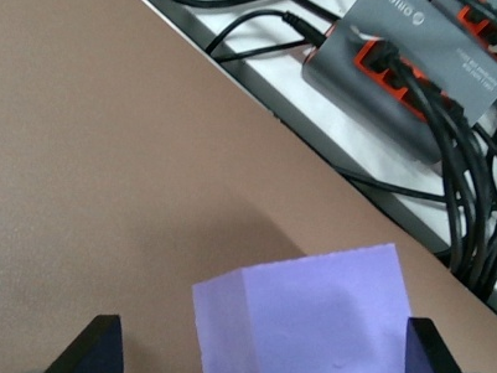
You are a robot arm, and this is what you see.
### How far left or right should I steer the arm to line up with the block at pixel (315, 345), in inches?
0.7 in to the right

